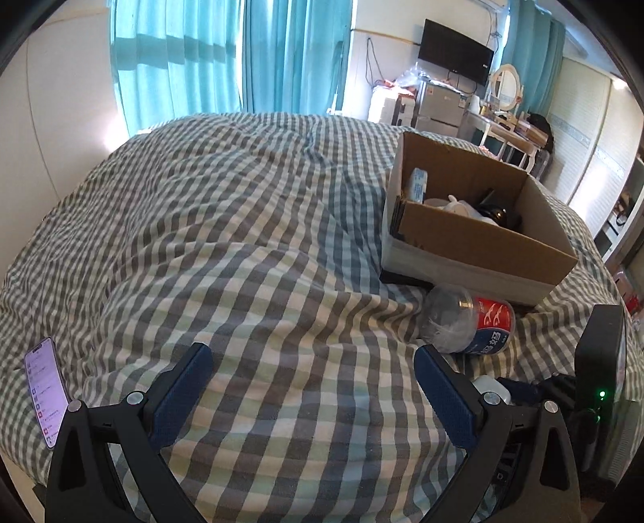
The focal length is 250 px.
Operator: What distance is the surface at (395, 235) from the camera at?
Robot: Approx. 212 mm
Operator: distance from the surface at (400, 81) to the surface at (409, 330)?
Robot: Approx. 2180 mm
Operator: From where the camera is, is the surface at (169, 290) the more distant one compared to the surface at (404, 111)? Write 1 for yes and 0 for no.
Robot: 0
